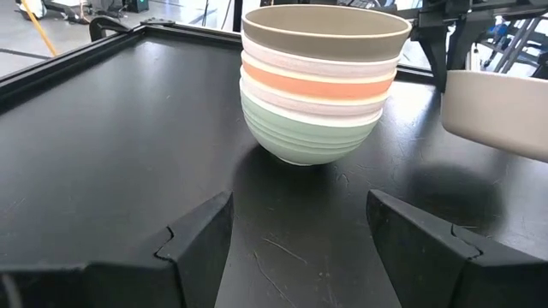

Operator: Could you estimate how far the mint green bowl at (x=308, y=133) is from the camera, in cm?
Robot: 23 centimeters
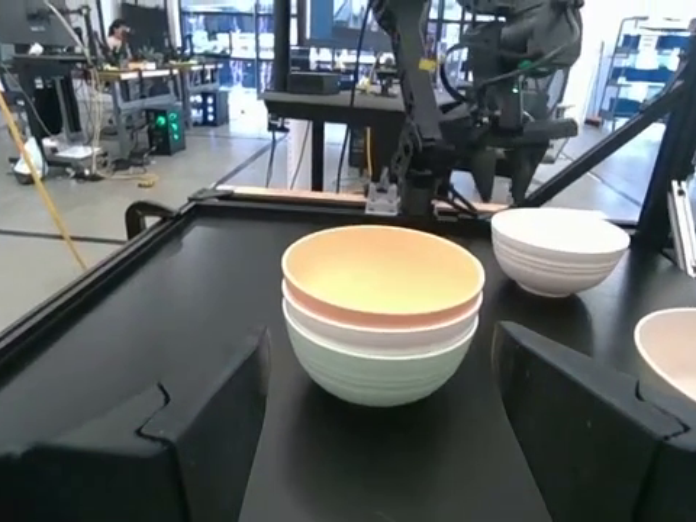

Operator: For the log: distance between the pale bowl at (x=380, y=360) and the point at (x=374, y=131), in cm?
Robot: 91 centimeters
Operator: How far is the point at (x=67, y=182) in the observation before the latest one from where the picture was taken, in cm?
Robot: 24 centimeters
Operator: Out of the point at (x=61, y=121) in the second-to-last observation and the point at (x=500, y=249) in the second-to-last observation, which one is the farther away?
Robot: the point at (x=61, y=121) in the second-to-last observation
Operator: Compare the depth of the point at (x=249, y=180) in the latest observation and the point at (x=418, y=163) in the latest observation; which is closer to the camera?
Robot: the point at (x=418, y=163) in the latest observation
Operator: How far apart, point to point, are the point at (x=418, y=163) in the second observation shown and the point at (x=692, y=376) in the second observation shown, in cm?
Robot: 45 centimeters
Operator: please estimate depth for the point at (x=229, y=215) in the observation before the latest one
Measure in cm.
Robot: 10 centimeters
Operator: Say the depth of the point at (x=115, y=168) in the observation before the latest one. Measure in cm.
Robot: 26 centimeters
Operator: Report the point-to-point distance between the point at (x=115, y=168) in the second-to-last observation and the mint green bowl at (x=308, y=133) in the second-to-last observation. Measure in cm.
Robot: 19 centimeters
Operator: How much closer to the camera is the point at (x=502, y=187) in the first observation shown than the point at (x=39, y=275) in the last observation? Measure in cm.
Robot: 177 centimeters
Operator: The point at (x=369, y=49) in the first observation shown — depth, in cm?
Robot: 20 centimeters
